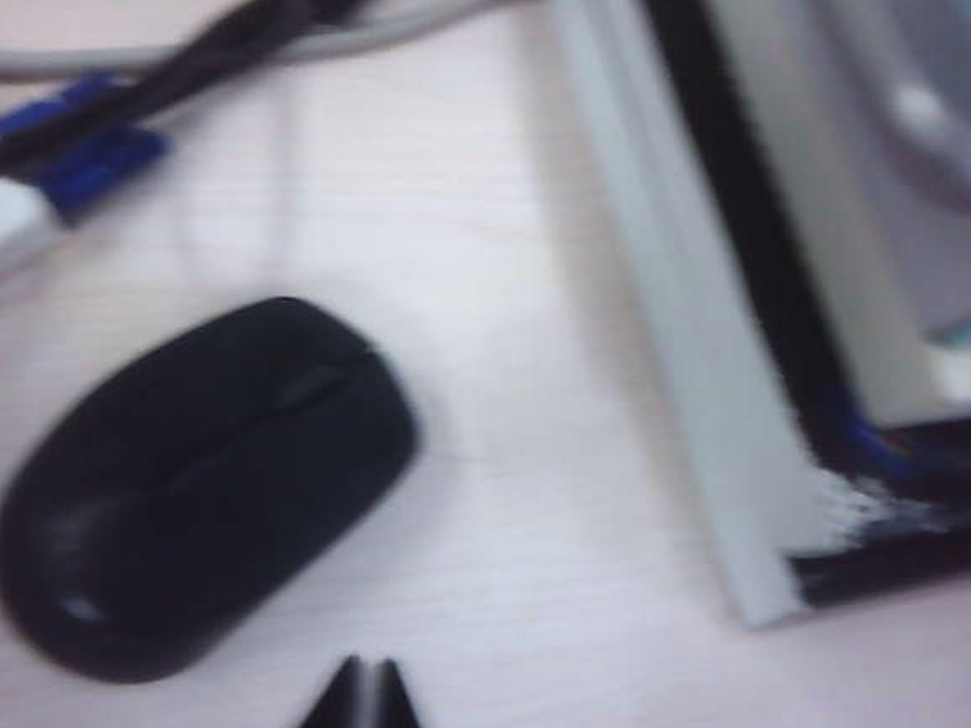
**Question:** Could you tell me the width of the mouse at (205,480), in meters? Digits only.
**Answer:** 0.060

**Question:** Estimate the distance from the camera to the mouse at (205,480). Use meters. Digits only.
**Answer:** 0.159

